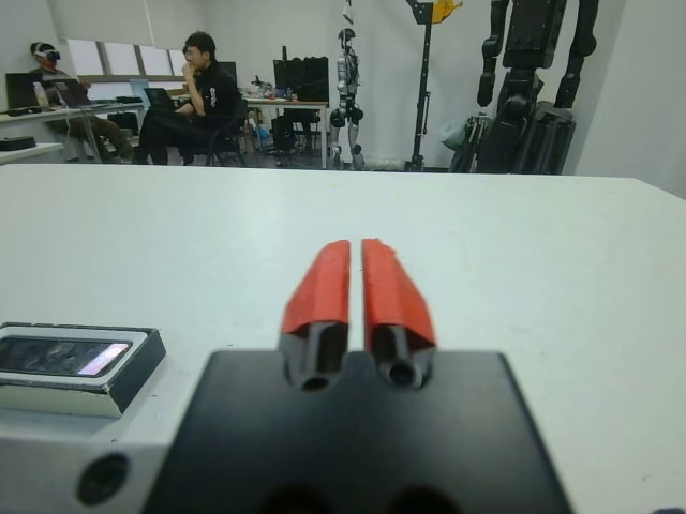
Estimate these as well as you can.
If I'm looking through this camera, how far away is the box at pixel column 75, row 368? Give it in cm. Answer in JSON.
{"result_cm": 16.6}

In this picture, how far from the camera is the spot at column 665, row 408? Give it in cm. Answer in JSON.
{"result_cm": 17.3}

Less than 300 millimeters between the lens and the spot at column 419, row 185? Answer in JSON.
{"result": false}

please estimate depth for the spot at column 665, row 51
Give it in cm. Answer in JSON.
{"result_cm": 122.9}

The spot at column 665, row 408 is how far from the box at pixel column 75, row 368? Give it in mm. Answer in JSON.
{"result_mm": 320}

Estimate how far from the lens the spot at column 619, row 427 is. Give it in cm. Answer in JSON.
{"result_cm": 16.3}

